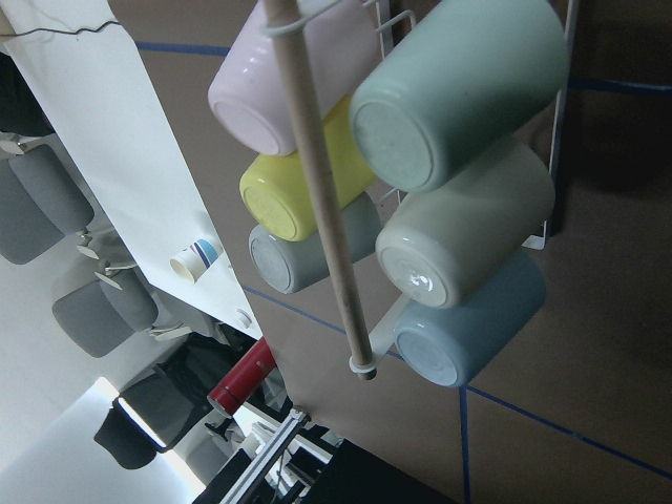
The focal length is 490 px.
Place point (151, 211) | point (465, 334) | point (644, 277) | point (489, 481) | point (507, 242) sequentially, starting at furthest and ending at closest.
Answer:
point (151, 211) > point (489, 481) > point (644, 277) > point (465, 334) > point (507, 242)

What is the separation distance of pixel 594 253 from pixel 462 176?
0.618 ft

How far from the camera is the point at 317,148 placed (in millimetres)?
227

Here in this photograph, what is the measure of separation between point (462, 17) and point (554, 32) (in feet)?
0.141

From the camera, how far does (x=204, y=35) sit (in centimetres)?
48.8

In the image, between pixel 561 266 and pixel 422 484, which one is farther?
pixel 422 484

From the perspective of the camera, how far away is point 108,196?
124.4 cm

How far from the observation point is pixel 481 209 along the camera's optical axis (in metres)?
0.247

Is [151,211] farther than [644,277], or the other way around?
[151,211]

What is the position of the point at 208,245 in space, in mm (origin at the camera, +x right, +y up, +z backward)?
(-265, 20, -1012)

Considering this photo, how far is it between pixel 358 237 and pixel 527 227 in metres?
0.130

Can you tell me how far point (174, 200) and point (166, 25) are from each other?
0.545m

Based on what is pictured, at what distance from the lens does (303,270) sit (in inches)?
13.65

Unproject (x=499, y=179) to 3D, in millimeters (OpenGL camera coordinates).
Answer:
(84, 39, -253)

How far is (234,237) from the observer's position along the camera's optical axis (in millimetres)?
731

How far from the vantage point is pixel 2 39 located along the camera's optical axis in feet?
3.205

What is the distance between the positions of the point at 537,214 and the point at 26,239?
252.0cm

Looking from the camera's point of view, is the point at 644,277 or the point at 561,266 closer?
the point at 644,277

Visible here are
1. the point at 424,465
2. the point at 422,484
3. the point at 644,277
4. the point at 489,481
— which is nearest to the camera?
the point at 644,277

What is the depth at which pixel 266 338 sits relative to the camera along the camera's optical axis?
0.920m

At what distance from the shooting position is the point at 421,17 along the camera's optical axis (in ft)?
1.129

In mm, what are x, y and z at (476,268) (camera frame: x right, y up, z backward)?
(71, -7, -249)

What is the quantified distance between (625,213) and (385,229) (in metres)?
0.193
